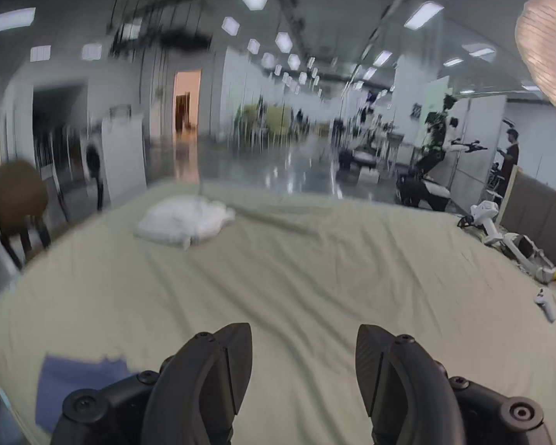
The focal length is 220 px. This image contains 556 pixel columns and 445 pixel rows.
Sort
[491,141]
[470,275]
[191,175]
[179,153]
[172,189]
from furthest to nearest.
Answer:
[179,153] → [191,175] → [491,141] → [172,189] → [470,275]

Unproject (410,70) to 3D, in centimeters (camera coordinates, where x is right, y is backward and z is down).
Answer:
(324.0, -408.7, -404.6)

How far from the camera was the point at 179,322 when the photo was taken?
1.091 feet

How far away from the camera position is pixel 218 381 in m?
0.070

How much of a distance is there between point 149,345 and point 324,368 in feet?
0.913

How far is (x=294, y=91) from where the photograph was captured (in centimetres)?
613.0

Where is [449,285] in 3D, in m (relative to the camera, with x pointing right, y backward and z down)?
(0.437, -0.430, 0.159)

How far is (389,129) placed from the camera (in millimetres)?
3434

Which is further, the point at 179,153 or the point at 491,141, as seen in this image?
the point at 179,153

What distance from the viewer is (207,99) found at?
5.959m

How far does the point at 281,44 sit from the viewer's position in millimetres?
5509

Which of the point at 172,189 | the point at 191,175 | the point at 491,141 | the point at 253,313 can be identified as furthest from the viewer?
the point at 191,175

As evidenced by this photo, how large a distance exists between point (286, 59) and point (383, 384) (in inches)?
302.96

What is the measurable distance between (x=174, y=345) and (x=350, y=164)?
3.888 meters

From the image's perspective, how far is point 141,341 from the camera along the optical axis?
11.18 inches

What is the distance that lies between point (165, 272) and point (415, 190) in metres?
2.662

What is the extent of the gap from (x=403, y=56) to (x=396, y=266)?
6332mm

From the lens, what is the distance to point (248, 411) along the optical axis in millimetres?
209

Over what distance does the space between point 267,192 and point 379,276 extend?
2.015ft

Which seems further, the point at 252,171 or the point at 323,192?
the point at 252,171

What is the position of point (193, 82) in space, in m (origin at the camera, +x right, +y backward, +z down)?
(-2.753, -5.744, -4.334)

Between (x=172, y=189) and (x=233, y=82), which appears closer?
(x=172, y=189)

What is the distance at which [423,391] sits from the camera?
0.045 metres
